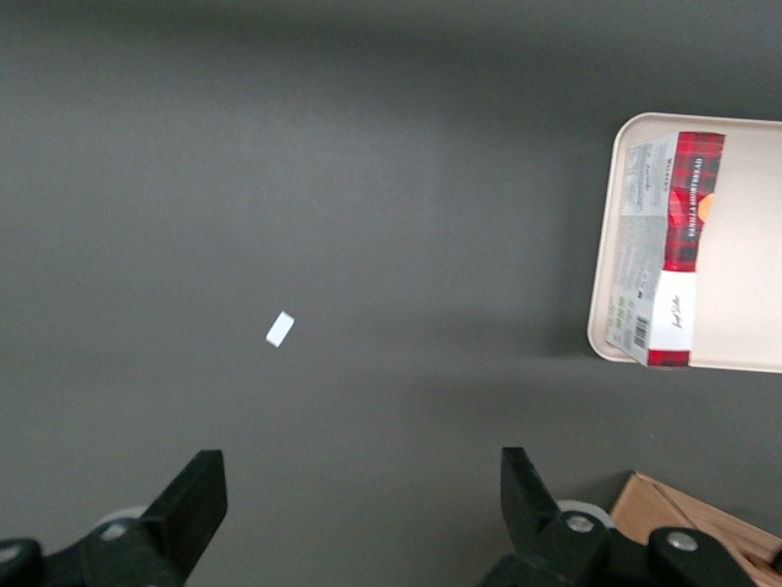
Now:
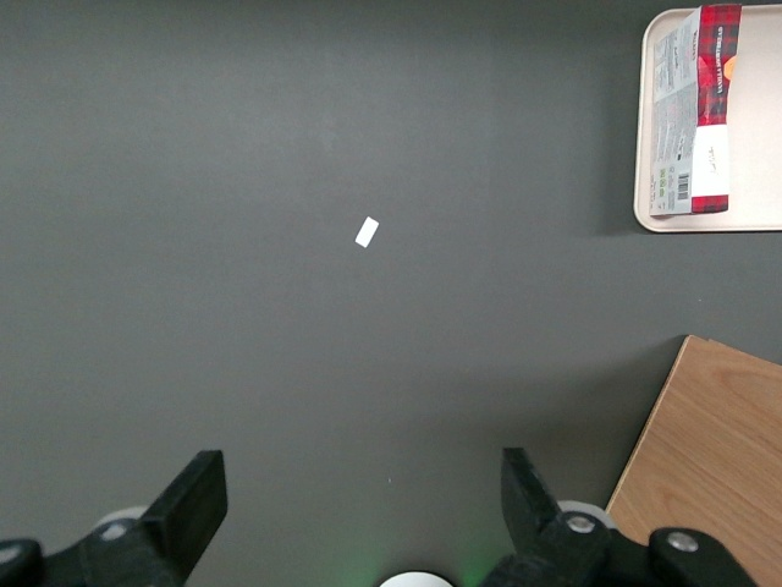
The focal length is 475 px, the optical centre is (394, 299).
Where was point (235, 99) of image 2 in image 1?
[131, 162]
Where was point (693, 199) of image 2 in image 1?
[650, 352]
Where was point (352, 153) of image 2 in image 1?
[268, 238]
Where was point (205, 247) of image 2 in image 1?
[91, 329]
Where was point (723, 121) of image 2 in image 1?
[693, 269]
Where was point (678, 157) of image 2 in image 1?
[639, 294]
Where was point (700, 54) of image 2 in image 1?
[673, 187]
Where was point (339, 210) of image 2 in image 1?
[249, 302]
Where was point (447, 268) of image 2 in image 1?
[371, 377]
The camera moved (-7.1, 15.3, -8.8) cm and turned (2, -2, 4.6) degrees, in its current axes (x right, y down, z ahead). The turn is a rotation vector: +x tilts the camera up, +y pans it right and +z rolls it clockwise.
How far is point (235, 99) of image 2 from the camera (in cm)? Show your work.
In image 1: (131, 162)
Lens distortion: small
Without the rotation = (131, 162) rotated by (-2, 2, -4.6) degrees = (145, 202)
Shift in y = 202 - 99 = 103 px
Pixels from centre = 202 - 299 = -97 px
Depth = (focal length × move down - pixels from centre × move ahead) / shift = (475 × 15.3 - (-97) × (-8.8)) / 103 = (7267.5 - 853.6) / 103 = 6413.9 / 103 = 62.3 cm
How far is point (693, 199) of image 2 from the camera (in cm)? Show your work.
In image 1: (650, 352)
Lens distortion: small
Without the rotation = (650, 352) rotated by (-2, 2, -4.6) degrees = (677, 348)
Shift in y = 348 - 199 = 149 px
Pixels from centre = 348 - 299 = 49 px
Depth = (focal length × move down - pixels from centre × move ahead) / shift = (475 × 15.3 - 49 × (-8.8)) / 149 = (7267.5 - (-431.2)) / 149 = 7698.7 / 149 = 51.7 cm
